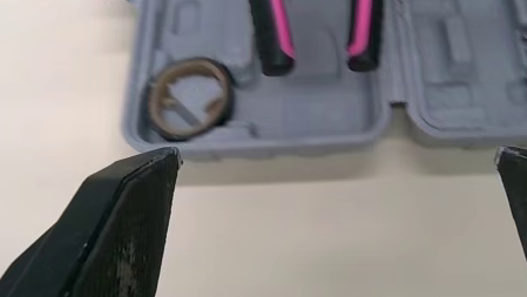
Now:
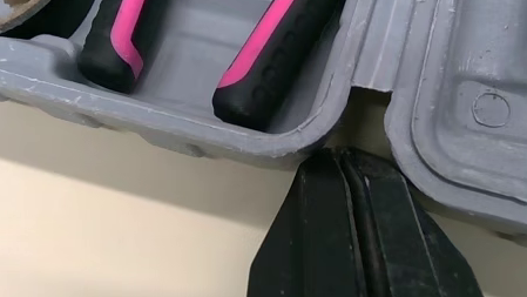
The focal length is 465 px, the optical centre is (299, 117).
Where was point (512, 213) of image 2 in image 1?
[466, 134]
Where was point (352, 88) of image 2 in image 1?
[390, 103]
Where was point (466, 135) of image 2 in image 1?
[437, 110]
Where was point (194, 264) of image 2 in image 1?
[336, 203]
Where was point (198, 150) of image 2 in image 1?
[326, 149]
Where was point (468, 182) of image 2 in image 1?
[448, 127]
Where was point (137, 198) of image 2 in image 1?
[295, 183]
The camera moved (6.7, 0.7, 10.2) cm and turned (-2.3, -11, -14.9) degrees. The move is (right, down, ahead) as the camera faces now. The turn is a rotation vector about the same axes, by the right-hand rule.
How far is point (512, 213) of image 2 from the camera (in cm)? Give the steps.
In image 1: (466, 134)
Lens distortion: small
With the camera's turn undone = (466, 134) rotated by (2.3, 11, 14.9) degrees = (565, 175)
Shift in x = 565 - 512 = 53 px
Pixels from centre = 565 - 299 = 266 px
Depth = (focal length * move right - pixels from centre * move ahead) / shift = (465 * 6.7 - 266 * 10.2) / 53 = (3115.5 - 2713.2) / 53 = 402.3 / 53 = 7.6 cm
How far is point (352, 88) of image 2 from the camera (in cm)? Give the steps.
In image 1: (390, 103)
Lens distortion: small
With the camera's turn undone = (390, 103) rotated by (2.3, 11, 14.9) degrees = (490, 120)
Shift in x = 490 - 352 = 138 px
Pixels from centre = 490 - 299 = 191 px
Depth = (focal length * move right - pixels from centre * move ahead) / shift = (465 * 6.7 - 191 * 10.2) / 138 = (3115.5 - 1948.2) / 138 = 1167.3 / 138 = 8.5 cm
